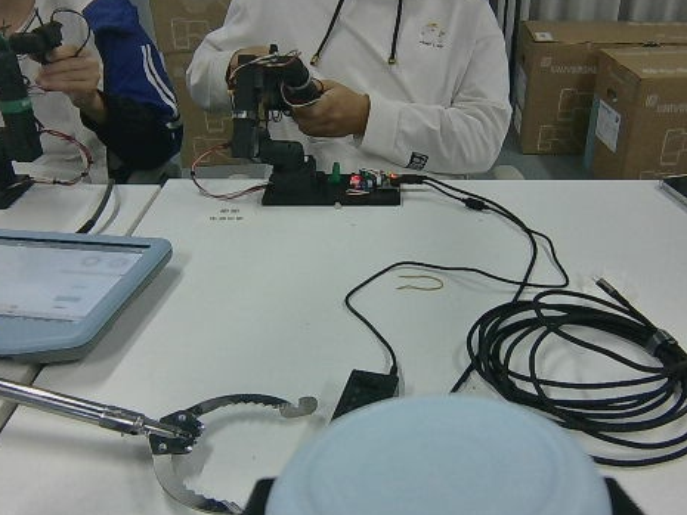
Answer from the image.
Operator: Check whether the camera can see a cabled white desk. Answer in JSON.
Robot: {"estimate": true}
